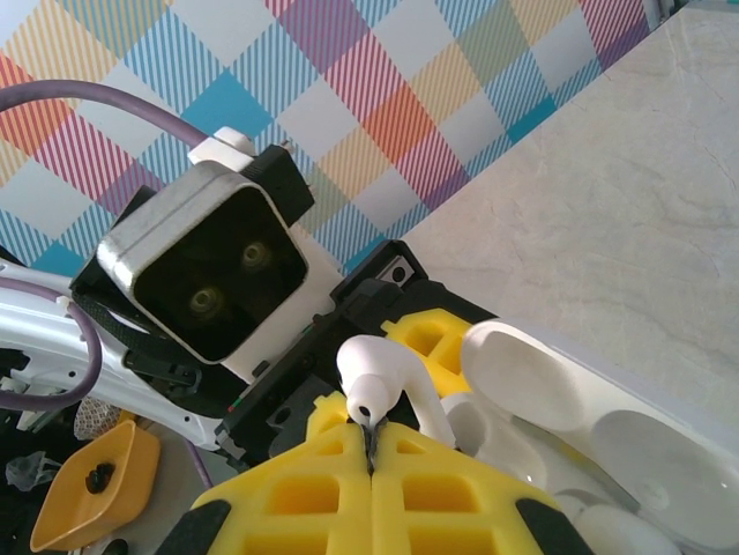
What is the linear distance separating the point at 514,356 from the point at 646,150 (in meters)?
0.550

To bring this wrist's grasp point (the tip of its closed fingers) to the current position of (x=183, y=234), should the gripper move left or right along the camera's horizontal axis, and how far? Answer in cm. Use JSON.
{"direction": "left", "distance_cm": 4.4}

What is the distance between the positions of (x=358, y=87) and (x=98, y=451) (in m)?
0.772

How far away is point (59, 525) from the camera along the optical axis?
77.2cm

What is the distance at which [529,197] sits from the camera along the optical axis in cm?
59.9

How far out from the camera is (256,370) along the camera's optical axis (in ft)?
0.518

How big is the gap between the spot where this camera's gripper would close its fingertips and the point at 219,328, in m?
0.057

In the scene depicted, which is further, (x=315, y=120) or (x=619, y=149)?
(x=315, y=120)

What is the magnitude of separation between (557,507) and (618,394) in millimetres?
29

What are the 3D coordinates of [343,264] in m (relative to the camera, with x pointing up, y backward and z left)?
(0.026, -0.795, 0.036)

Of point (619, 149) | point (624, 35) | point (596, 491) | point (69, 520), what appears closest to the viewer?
point (596, 491)

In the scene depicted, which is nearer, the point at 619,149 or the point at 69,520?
the point at 619,149

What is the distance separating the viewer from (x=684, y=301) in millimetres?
408

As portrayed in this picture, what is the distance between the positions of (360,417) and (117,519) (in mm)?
789

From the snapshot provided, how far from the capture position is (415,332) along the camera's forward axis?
5.29 inches

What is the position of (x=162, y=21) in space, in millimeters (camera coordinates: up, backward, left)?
(304, -531, 238)

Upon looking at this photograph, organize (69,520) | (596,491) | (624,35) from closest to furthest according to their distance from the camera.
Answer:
1. (596,491)
2. (624,35)
3. (69,520)

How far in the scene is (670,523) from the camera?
8.0cm

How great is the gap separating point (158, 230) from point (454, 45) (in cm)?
64.0

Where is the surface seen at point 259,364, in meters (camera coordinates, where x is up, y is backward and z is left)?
(-0.030, -0.159, 0.037)

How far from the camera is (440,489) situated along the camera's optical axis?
7.0 cm

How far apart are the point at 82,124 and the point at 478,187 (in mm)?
540

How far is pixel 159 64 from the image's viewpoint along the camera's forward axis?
55.3 centimetres

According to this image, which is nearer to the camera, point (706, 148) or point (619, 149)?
point (706, 148)

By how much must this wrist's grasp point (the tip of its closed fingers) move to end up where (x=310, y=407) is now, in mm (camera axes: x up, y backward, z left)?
(-2, -38, 17)

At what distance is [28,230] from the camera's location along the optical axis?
619 mm

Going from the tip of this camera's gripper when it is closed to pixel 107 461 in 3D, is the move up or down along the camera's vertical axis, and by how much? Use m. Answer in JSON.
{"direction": "down", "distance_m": 0.299}
